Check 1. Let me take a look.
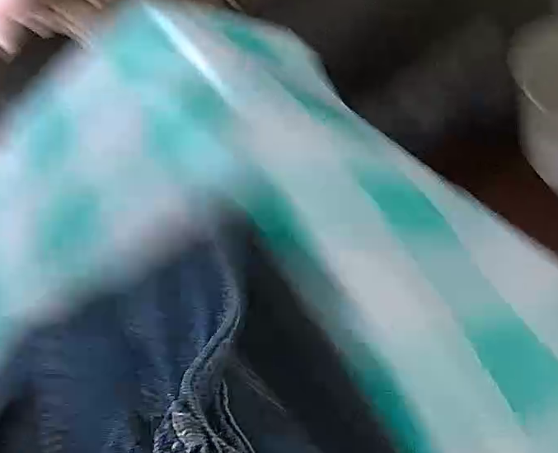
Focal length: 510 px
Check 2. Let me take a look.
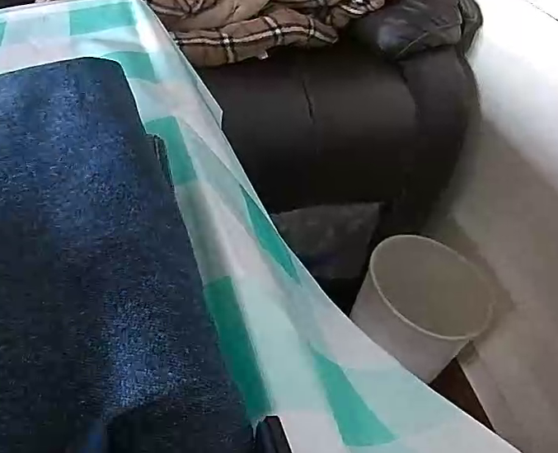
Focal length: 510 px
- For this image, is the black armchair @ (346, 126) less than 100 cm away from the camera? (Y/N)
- Y
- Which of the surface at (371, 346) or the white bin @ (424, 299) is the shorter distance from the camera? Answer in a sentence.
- In the comparison between the surface at (371, 346) and the white bin @ (424, 299), the closer to the camera is the surface at (371, 346).
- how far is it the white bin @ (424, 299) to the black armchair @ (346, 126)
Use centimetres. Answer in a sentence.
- The segment joining the white bin @ (424, 299) and the black armchair @ (346, 126) has a length of 35.3 cm.
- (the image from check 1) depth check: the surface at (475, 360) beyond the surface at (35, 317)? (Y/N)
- N
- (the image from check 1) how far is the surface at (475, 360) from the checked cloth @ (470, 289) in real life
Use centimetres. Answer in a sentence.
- The vector from the checked cloth @ (470, 289) to the surface at (475, 360) has a length of 5.7 cm.
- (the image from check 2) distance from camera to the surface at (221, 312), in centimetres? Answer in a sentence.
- In camera coordinates, the surface at (221, 312) has a depth of 18.4 cm.
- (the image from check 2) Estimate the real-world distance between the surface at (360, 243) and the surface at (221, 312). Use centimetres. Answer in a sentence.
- The segment joining the surface at (360, 243) and the surface at (221, 312) has a length of 72.6 cm.
